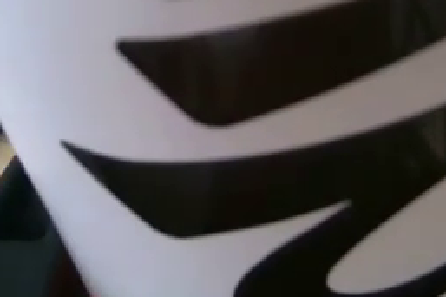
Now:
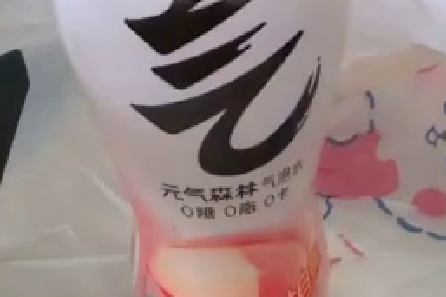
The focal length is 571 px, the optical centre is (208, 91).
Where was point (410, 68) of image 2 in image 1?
hidden
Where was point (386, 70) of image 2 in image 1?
hidden
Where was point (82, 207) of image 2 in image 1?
out of view
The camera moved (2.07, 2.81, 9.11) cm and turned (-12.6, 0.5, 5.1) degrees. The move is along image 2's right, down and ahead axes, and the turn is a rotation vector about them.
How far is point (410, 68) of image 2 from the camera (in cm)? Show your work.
Match in image 1: hidden, so can't triangulate
Depth ≈ 25.6 cm
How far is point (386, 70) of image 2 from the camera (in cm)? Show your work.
Match in image 1: hidden, so can't triangulate
Depth ≈ 26.3 cm
